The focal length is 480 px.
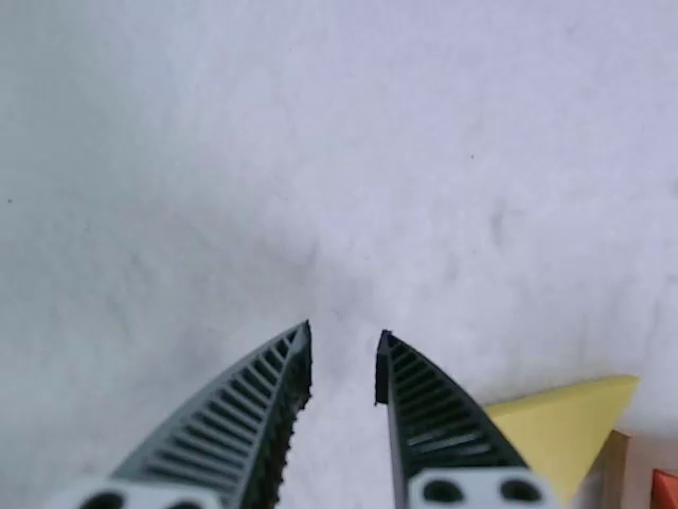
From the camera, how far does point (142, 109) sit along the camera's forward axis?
0.465 feet

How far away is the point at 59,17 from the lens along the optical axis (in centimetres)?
14.0

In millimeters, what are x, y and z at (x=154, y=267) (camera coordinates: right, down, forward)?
(-51, 6, 142)

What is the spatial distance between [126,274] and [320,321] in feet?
0.193

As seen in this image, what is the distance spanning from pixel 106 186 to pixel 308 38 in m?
0.074

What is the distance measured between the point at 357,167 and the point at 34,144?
0.309 ft

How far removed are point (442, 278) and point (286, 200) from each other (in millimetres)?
53

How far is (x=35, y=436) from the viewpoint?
13.9cm

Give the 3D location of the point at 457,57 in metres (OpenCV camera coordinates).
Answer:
(0.040, -0.059, 0.149)

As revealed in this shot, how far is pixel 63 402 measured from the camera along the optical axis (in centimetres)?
13.9

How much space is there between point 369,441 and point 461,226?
71 mm

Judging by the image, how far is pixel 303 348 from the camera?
0.112 m

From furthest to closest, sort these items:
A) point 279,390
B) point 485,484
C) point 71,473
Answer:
point 71,473 > point 279,390 > point 485,484

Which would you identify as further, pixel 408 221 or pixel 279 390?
pixel 408 221

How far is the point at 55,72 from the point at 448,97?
0.116 m

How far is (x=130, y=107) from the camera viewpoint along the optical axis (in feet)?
0.465

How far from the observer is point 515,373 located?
150 millimetres

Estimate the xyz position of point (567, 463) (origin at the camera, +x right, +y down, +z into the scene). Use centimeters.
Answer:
(7.1, 6.4, 14.3)

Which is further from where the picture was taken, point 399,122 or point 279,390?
point 399,122

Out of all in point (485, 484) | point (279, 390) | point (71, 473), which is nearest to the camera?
point (485, 484)

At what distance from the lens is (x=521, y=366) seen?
150mm

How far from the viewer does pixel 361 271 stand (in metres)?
0.147

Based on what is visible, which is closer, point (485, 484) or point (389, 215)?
point (485, 484)
